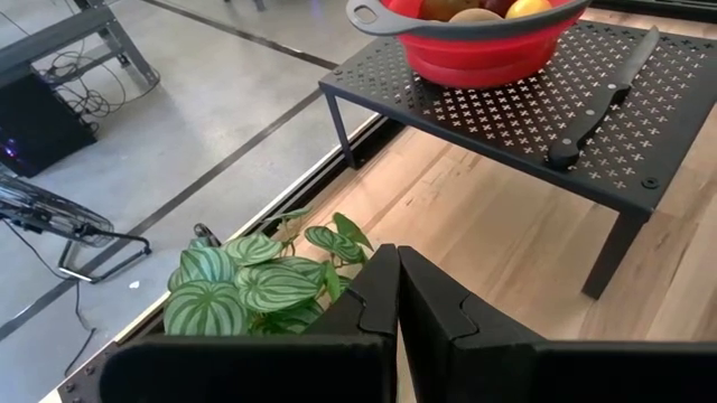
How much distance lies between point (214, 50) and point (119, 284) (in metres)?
2.086

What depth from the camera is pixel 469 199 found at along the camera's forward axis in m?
0.425

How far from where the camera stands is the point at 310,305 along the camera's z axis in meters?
0.264

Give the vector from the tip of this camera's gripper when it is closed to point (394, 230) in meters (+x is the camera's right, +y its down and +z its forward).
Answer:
(0.029, 0.010, 0.309)

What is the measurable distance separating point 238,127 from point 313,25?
1230 mm

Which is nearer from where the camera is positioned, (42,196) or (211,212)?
(42,196)

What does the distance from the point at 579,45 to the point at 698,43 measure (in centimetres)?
9.2

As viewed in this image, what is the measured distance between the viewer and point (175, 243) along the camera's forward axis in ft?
5.403

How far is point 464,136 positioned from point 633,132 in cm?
12.2

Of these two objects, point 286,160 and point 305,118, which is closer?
point 286,160

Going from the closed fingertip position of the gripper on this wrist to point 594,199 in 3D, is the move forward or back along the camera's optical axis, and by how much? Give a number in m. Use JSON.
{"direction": "forward", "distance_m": 0.139}

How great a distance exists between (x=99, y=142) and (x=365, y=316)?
2.892 metres

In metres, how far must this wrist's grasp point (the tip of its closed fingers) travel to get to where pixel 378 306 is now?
0.042

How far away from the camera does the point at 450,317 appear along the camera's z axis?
0.064 m

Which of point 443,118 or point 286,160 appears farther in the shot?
point 286,160

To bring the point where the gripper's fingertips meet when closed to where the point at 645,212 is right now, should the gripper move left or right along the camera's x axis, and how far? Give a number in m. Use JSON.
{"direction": "right", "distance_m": 0.171}

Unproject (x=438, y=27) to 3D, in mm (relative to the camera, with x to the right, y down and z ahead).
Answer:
(57, -129, 262)

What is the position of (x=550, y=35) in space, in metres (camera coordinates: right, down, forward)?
(0.143, -0.128, 0.271)

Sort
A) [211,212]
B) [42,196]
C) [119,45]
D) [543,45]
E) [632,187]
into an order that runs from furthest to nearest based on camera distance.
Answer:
[119,45], [211,212], [42,196], [543,45], [632,187]

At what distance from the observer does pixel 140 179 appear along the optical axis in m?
2.025

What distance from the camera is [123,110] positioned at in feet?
8.467

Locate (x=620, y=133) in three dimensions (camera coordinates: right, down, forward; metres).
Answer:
(0.195, -0.053, 0.270)

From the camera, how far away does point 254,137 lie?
6.764ft

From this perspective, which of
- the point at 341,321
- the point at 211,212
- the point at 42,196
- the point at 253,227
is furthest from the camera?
the point at 211,212

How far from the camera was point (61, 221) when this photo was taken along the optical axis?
1416 mm

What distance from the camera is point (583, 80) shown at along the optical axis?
31.6cm

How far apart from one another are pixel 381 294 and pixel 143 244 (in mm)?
1869
